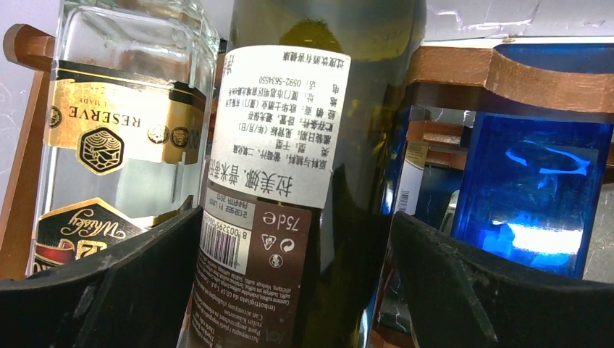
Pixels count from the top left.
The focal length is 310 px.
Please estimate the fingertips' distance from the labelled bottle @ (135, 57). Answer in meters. 0.101
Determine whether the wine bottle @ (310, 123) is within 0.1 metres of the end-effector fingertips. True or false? True.
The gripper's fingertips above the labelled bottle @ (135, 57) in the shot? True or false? False.
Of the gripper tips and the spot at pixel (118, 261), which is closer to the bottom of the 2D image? The spot at pixel (118, 261).
